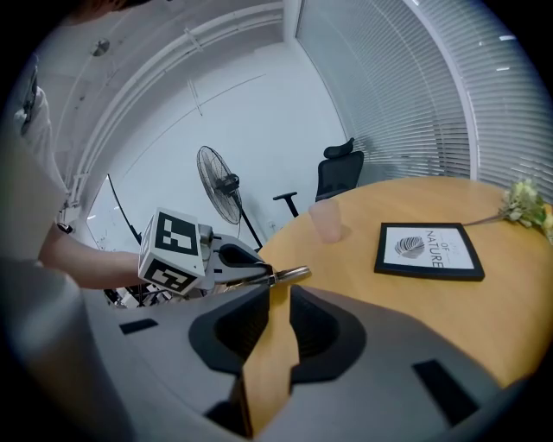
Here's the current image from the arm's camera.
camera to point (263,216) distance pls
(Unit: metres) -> 1.617 metres or so.
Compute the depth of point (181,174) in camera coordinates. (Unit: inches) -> 54.9 inches from the camera.
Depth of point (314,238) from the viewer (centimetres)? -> It's roughly 36.4 centimetres from the lens.
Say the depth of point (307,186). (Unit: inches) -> Estimated at 57.3 inches.
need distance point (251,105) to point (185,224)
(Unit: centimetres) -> Somewhere around 161.3 centimetres.
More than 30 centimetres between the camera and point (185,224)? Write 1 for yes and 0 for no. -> 0
